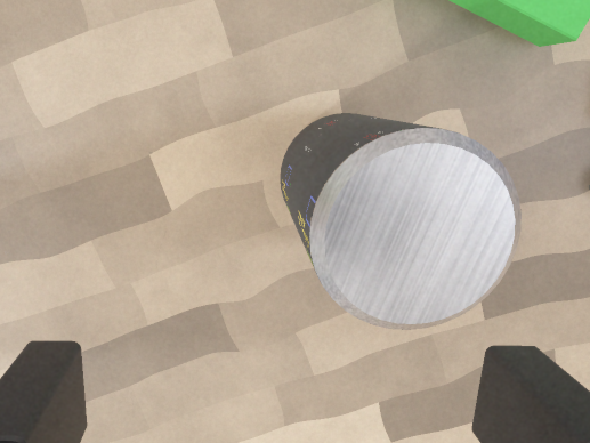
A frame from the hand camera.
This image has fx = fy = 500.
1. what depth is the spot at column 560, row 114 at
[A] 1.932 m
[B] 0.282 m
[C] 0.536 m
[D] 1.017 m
[B]
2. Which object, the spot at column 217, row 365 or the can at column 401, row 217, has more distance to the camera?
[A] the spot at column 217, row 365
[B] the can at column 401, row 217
[A]
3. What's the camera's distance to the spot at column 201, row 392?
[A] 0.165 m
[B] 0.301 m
[B]
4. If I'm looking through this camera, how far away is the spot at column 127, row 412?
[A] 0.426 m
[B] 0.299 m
[B]
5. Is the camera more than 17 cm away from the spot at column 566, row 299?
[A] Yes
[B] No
[A]
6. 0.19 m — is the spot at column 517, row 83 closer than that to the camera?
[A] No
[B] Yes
[A]
